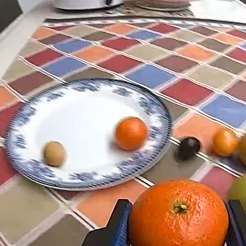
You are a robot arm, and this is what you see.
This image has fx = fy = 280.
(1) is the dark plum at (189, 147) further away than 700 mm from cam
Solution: no
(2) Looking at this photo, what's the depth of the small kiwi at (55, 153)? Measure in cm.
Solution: roughly 29.9 cm
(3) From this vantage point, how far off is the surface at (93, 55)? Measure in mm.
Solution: roughly 552 mm
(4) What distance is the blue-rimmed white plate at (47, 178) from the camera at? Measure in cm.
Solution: roughly 28.4 cm
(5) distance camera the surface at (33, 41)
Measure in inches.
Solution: roughly 25.1 in
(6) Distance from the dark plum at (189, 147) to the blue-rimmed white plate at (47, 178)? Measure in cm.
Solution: roughly 16.2 cm
